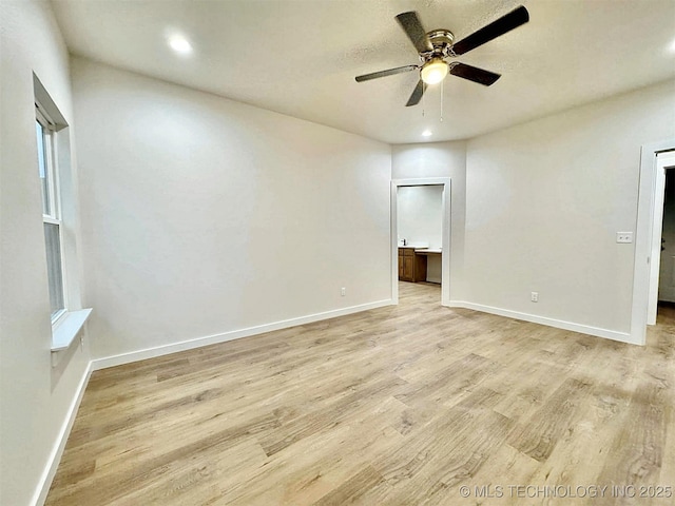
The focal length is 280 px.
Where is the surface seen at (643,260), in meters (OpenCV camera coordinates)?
(3.28, 0.08, 3.02)

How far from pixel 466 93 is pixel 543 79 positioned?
0.67 m

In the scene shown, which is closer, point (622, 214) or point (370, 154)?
point (622, 214)

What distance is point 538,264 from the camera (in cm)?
385

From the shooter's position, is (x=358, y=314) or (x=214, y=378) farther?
(x=358, y=314)

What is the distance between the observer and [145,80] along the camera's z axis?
2.69 metres

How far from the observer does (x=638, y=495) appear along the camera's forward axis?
1.34m

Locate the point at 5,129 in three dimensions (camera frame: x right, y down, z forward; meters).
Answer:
(-1.38, -0.52, 1.18)

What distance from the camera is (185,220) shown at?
2965 mm

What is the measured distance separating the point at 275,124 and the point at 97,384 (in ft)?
10.4

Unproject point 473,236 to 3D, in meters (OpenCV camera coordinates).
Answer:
(2.18, -0.26, 4.55)

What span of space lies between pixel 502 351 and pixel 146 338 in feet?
11.9

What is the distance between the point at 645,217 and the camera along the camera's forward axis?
2992mm

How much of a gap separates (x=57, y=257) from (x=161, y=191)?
1.01m

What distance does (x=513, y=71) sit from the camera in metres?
2.56

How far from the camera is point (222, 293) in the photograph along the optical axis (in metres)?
3.22

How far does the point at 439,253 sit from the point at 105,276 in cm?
615

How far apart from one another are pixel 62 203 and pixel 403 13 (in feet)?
9.39

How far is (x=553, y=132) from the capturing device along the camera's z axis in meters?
3.62

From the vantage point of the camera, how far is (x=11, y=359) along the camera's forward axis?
42.9 inches

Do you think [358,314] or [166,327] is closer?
[166,327]

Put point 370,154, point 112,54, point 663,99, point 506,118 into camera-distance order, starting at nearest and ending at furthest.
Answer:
point 112,54
point 663,99
point 506,118
point 370,154

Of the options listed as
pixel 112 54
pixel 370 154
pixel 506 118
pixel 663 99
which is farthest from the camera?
pixel 370 154
